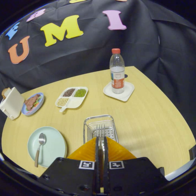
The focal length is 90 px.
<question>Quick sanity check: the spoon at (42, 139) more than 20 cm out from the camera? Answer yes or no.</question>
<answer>yes</answer>
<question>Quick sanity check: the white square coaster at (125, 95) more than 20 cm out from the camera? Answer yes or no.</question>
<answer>yes</answer>
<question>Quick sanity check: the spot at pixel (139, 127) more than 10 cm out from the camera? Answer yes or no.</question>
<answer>yes</answer>
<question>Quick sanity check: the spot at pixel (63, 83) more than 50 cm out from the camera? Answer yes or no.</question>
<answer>yes</answer>
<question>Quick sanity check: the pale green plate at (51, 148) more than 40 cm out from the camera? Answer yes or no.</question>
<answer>no</answer>
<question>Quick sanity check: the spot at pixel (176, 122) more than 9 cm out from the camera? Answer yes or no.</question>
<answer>yes</answer>
